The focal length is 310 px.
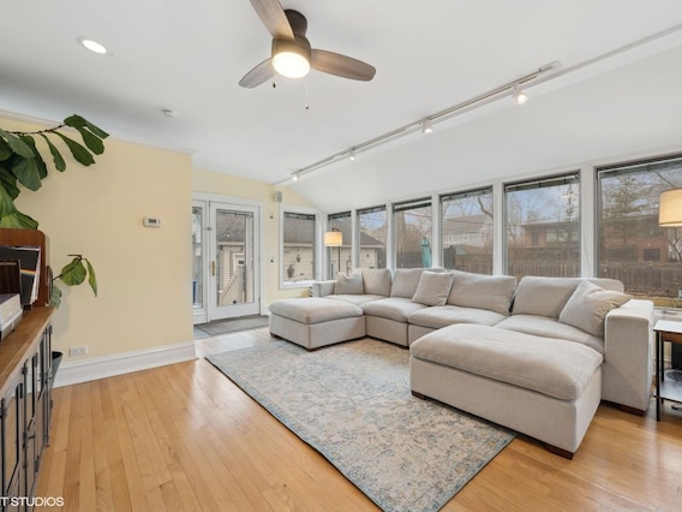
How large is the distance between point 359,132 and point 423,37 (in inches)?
63.5

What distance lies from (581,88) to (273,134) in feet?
10.0

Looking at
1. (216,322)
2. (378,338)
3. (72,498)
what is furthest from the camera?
(216,322)

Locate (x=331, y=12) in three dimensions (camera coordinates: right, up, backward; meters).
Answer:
(-0.05, 1.46, -1.86)

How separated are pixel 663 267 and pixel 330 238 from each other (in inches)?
181

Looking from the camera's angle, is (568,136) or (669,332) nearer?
(669,332)

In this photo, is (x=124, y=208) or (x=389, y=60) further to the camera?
(x=124, y=208)

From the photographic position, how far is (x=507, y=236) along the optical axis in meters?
4.13

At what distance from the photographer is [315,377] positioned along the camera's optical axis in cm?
286

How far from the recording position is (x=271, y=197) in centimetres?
605

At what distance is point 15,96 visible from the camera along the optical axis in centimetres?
286

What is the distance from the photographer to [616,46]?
2.02 meters

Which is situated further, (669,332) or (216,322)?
(216,322)

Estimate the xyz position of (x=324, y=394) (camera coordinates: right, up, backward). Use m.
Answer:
(-0.13, -1.13, -2.53)

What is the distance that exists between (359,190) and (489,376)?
4.13 metres

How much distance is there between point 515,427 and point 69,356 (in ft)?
12.0

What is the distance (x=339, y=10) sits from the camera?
1.84 m

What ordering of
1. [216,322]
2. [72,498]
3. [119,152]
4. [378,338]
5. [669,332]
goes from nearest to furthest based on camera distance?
[72,498] < [669,332] < [119,152] < [378,338] < [216,322]

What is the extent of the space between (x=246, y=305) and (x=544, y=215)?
4899mm

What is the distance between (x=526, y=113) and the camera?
3003 millimetres

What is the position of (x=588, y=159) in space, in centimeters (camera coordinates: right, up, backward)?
(274, 107, -334)

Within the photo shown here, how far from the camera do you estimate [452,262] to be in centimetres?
475

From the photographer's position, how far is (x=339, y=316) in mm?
3812
